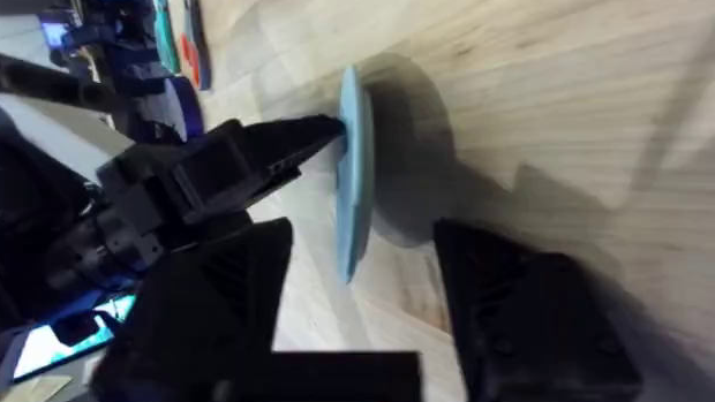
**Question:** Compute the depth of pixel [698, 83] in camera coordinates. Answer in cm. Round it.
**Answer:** 11 centimetres

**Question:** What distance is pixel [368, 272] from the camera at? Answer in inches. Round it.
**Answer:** 12 inches

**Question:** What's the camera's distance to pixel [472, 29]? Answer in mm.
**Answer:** 161 millimetres

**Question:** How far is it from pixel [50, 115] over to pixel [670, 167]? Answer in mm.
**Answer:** 333 millimetres

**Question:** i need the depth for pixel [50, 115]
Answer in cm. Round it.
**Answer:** 28 centimetres

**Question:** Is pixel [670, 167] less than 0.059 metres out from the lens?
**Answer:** No

